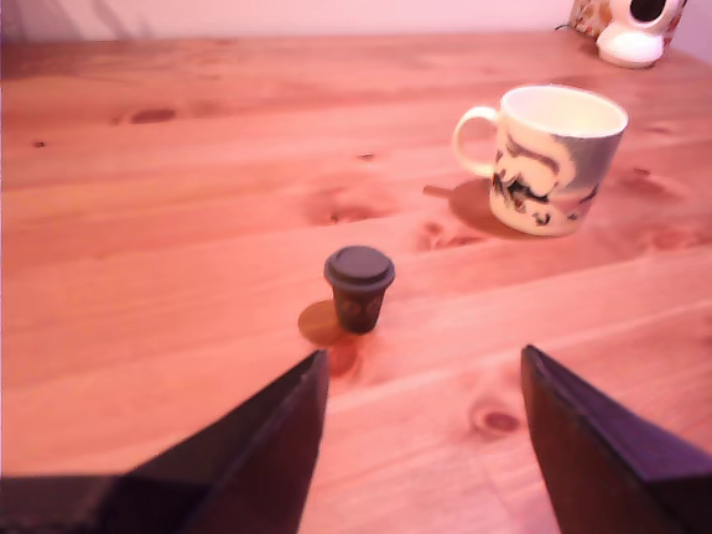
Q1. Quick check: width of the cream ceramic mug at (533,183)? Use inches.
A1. 4.1 inches

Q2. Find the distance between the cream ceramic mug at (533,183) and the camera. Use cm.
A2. 37.2 centimetres

